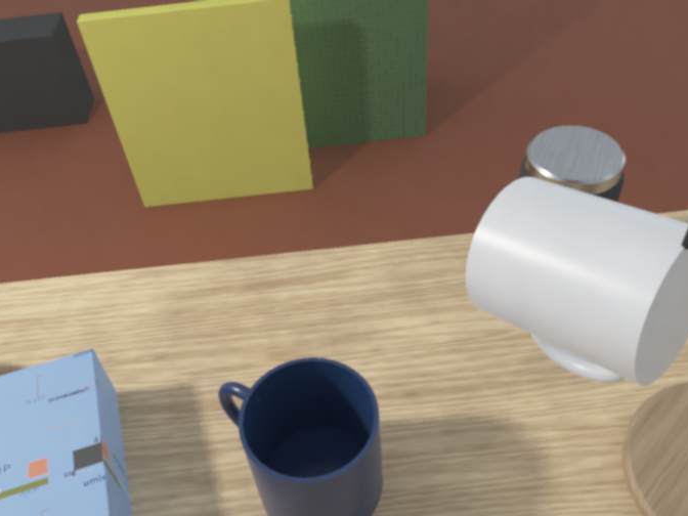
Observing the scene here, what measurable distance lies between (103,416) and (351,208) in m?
1.649

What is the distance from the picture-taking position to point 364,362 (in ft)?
1.896

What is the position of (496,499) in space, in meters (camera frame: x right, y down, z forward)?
(0.107, 0.170, 0.491)

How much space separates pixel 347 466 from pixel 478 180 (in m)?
1.832

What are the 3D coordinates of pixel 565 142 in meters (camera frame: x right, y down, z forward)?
(0.172, -0.090, 0.545)

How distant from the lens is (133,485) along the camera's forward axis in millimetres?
514

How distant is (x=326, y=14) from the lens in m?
1.995

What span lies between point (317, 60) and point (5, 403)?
175.6 centimetres

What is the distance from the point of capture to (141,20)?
173.8cm

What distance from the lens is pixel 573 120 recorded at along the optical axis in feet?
7.685

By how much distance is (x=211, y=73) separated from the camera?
6.105ft

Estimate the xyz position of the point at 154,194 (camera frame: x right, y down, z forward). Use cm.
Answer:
(-59.2, -19.9, 214.3)

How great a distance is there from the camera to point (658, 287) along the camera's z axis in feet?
0.945

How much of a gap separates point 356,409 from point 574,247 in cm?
23.3

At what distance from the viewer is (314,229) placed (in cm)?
206.0

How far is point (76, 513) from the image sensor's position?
437 mm
